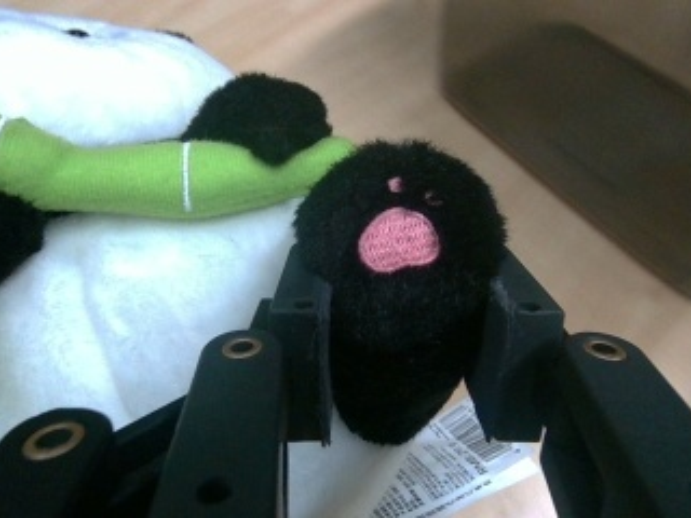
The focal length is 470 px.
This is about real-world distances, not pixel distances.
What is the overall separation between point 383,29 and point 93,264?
259 mm

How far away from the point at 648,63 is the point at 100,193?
18.3 centimetres

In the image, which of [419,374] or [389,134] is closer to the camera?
[419,374]

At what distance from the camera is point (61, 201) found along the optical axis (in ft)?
0.403

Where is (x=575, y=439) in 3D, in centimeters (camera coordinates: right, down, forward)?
(3.3, 2.6, 6.6)

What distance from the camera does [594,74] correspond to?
0.184 meters

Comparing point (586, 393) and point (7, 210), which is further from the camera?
point (7, 210)

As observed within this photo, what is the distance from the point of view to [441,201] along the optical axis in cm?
9.0

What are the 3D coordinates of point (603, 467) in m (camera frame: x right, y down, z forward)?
(0.031, 0.025, 0.055)

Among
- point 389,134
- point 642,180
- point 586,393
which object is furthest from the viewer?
point 389,134

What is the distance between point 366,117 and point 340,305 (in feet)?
0.659

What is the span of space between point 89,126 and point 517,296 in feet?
0.420

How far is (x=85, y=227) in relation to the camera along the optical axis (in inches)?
5.01

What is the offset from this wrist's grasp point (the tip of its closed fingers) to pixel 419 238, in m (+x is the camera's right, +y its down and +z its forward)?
(0.003, -0.011, -0.025)

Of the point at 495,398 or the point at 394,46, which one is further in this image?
the point at 394,46

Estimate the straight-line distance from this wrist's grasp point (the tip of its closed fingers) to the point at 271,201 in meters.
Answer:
0.037

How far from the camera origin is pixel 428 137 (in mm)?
257

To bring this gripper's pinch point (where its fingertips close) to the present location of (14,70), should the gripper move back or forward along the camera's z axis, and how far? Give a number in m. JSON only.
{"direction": "forward", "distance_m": 0.020}

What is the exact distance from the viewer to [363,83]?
11.10 inches

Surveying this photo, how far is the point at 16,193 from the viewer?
0.121 m

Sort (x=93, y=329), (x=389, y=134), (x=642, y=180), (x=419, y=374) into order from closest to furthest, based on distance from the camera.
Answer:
1. (x=419, y=374)
2. (x=93, y=329)
3. (x=642, y=180)
4. (x=389, y=134)

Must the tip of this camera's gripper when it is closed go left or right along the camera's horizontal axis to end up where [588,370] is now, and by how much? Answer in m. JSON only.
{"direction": "right", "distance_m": 0.023}

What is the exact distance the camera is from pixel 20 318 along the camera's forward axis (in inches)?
4.56

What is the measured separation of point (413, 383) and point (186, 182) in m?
0.077

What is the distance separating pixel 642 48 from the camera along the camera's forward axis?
6.38 inches

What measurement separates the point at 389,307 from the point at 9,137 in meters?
0.107

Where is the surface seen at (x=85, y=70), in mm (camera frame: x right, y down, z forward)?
(-77, -56, 139)
